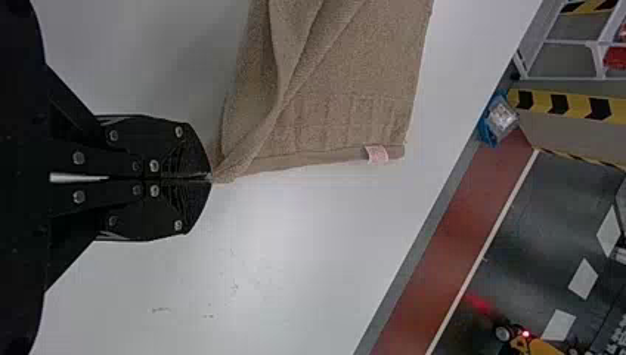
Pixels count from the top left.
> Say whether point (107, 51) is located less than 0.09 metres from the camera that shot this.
No
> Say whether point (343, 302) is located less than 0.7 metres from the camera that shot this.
Yes
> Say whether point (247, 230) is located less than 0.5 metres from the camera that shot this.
Yes
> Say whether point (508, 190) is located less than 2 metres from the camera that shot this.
No
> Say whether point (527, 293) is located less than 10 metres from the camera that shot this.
Yes
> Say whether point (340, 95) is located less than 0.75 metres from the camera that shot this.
Yes
